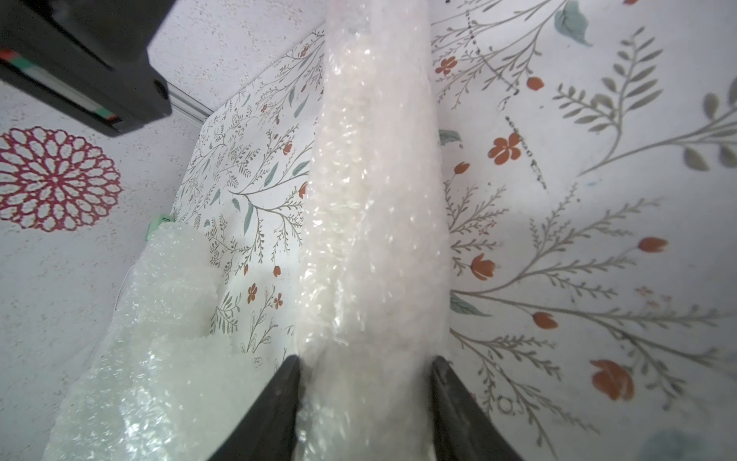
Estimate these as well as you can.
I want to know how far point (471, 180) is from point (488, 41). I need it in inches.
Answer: 3.6 inches
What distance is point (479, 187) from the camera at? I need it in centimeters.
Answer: 14.1 centimeters
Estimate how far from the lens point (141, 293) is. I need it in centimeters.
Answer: 23.5 centimeters
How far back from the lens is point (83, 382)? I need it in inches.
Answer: 8.2 inches
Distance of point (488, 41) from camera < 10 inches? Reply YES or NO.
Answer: YES
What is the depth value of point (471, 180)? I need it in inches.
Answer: 5.7 inches
